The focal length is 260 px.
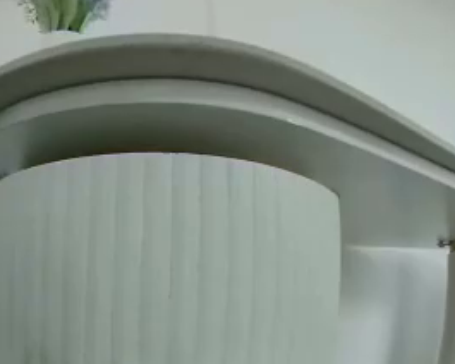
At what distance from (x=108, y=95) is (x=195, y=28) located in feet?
3.220

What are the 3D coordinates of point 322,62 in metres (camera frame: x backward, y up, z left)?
(-0.972, 0.426, -0.345)

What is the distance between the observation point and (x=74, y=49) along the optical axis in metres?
0.107

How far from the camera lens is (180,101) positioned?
0.426 feet

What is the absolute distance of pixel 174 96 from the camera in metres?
0.129

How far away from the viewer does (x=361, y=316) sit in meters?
0.679

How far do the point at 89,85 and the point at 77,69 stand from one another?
0.011 m

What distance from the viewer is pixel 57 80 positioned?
0.117 m

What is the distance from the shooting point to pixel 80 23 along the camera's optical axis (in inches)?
11.21

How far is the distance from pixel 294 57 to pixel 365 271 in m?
0.721

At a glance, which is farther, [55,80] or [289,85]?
[289,85]

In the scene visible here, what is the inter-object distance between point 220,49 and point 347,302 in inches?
29.91

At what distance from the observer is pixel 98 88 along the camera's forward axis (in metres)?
0.124

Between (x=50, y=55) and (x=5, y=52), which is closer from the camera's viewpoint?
(x=50, y=55)

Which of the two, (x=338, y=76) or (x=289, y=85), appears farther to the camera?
(x=338, y=76)

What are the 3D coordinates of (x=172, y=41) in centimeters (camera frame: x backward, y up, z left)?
(-11.7, 6.4, 2.1)

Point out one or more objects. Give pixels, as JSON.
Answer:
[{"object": "drawer", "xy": [160, 277]}]

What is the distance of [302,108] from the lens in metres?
0.158
